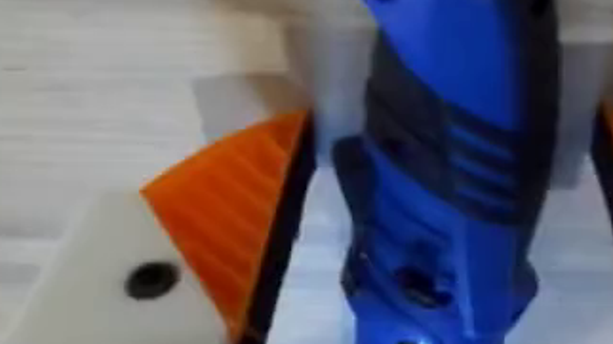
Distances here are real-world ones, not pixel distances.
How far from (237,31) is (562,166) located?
10.4 cm

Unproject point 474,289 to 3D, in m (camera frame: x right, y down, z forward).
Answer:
(0.048, 0.034, 0.196)

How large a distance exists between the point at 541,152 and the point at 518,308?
0.171 ft

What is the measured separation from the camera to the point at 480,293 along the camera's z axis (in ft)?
0.652

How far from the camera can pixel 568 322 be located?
247 mm

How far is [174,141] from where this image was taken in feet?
0.727

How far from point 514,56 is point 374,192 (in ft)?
0.204

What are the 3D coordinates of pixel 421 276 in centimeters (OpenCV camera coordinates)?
(3.3, 3.0, 20.0)

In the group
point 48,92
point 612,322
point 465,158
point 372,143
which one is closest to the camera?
point 465,158

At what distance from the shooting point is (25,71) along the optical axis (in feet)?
0.702

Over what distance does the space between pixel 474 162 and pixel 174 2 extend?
0.299 feet

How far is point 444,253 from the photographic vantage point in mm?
177

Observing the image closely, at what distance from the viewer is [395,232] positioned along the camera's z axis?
0.185 metres

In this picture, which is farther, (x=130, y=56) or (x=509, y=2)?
(x=130, y=56)

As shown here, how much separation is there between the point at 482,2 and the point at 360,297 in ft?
0.313

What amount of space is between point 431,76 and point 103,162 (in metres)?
0.120

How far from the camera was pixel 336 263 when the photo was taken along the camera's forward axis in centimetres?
24.5

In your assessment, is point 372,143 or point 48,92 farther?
point 48,92

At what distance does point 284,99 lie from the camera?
205 millimetres

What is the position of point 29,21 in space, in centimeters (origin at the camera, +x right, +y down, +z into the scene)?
(-7.4, -4.1, 20.3)

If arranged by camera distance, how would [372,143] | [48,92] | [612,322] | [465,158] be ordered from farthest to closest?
[612,322] → [48,92] → [372,143] → [465,158]

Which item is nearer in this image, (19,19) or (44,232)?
(19,19)

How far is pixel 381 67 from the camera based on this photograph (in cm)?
18.6
